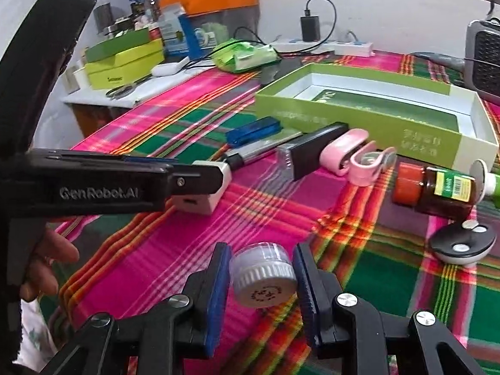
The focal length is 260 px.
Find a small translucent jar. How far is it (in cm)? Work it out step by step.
Pixel: (264, 276)
Edges: (231, 283), (293, 267)
Apparent size = sqrt((293 - 231)**2 + (283 - 267)**2) = 64 px
Real size ~ 2.5 cm
Distance from the camera = focal length * real size / apparent size = 260 * 2.5 / 64 = 10.2 cm
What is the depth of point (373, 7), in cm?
52.2
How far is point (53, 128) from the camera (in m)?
0.855
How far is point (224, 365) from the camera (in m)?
0.100
